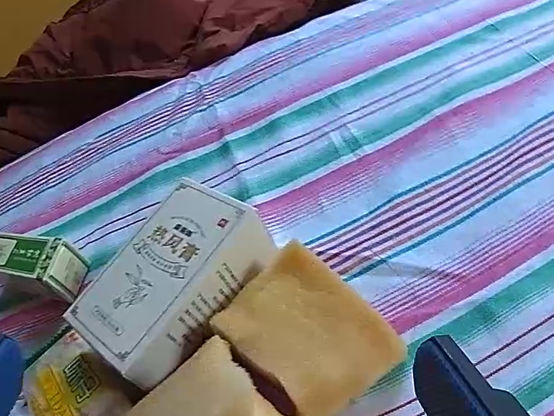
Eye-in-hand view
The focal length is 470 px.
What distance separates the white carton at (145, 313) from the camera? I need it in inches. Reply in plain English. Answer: The white carton at (145, 313) is at a depth of 7.9 inches.
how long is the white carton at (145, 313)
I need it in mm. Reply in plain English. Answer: The physical length of the white carton at (145, 313) comes to roughly 95 millimetres.
